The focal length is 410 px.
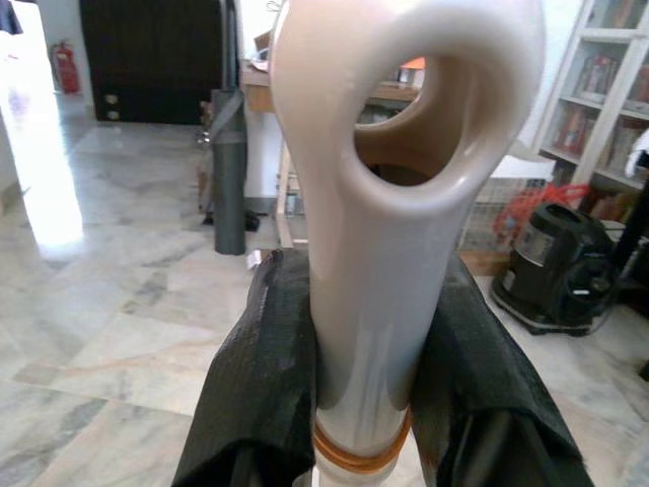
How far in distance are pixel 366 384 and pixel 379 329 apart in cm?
1.4

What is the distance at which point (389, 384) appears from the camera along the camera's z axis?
7.1cm

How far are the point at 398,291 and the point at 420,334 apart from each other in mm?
12

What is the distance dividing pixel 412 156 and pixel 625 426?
142.1 cm

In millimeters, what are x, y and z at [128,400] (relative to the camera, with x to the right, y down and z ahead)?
(-490, 387, 1004)

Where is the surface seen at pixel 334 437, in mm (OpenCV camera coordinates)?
(1, 40, 84)

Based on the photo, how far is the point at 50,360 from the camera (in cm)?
108.0

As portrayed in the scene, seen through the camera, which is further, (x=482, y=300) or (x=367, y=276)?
(x=482, y=300)

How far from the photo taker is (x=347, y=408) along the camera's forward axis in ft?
0.25

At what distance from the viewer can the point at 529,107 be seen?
61 millimetres

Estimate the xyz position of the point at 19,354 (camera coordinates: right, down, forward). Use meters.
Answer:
(-0.816, 0.298, 1.085)

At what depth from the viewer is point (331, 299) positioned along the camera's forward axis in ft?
0.20

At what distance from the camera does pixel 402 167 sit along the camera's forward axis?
0.06 meters

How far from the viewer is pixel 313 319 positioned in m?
0.07

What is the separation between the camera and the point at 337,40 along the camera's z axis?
0.171 feet

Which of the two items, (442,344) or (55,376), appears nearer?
(442,344)

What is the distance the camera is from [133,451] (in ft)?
2.94

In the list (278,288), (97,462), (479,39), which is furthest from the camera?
(97,462)

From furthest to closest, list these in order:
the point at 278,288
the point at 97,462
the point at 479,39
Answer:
the point at 97,462, the point at 278,288, the point at 479,39

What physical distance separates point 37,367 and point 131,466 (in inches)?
16.09

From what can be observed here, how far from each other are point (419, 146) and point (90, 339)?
1.33 metres

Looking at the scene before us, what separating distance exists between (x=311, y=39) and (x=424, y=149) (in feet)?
0.08

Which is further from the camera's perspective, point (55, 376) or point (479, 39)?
point (55, 376)
